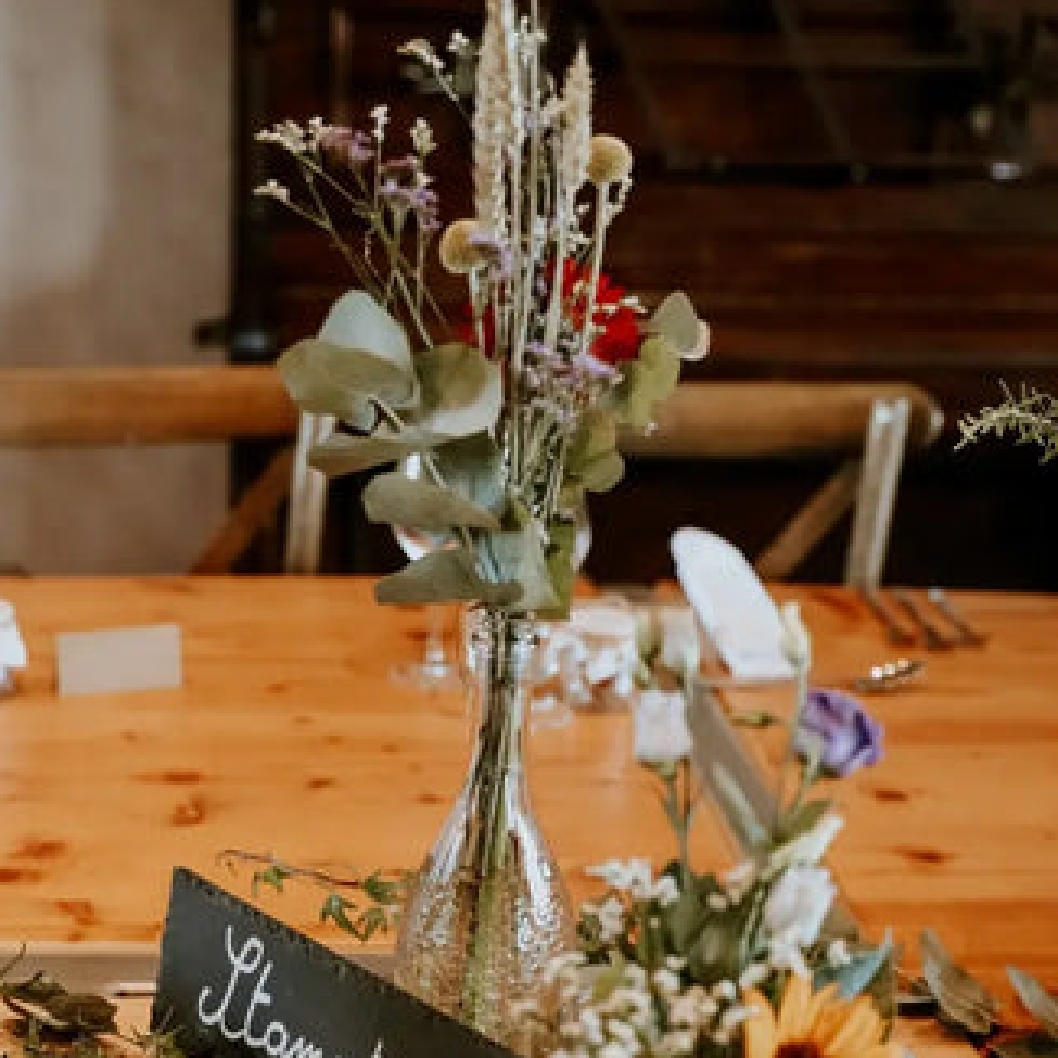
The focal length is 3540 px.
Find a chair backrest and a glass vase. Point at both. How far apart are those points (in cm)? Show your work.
Chair backrest: pixel (79, 424), depth ≈ 285.8 cm
Glass vase: pixel (489, 857), depth ≈ 179.1 cm
Difference across the image ≈ 44.3 cm
Depth difference = 285.8 − 179.1 = 106.7 cm
Total distance = √(difference across the image² + depth difference²) = √(44.3² + 106.7²) = 115.5 cm
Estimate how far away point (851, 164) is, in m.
3.494
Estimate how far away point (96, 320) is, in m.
3.833
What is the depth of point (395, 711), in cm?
240.0
